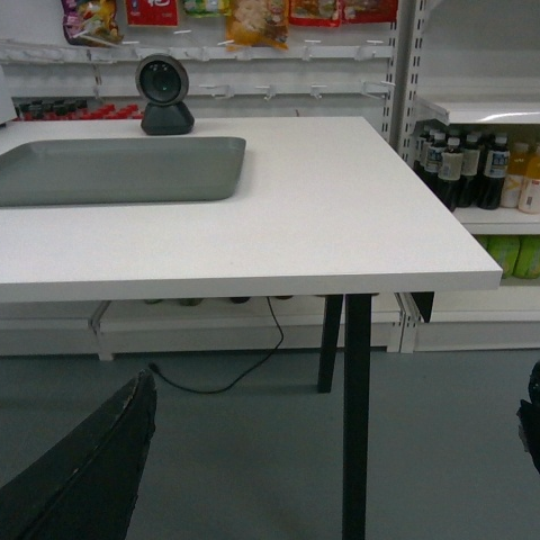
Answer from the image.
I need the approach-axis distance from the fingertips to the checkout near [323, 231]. 36.0 centimeters from the fingertips.
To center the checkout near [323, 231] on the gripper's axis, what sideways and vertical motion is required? Go 1.3 centimeters to the right and 12.6 centimeters down.
